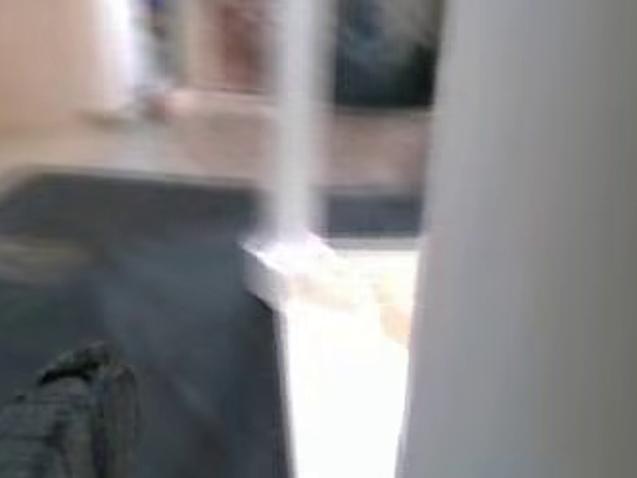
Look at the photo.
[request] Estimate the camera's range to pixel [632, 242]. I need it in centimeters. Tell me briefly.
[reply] Roughly 6.2 centimetres from the viewpoint.
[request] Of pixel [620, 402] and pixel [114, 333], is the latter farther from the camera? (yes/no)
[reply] yes
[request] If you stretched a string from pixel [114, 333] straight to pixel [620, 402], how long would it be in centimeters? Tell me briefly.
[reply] Approximately 41.1 centimetres.
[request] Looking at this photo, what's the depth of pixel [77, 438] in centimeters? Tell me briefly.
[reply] It's roughly 7.6 centimetres from the lens.
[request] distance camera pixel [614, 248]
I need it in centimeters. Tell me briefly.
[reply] Pixel [614, 248] sits about 6.3 centimetres away.
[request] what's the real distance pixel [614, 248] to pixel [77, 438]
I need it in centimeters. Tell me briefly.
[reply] Around 5.3 centimetres, point to point.
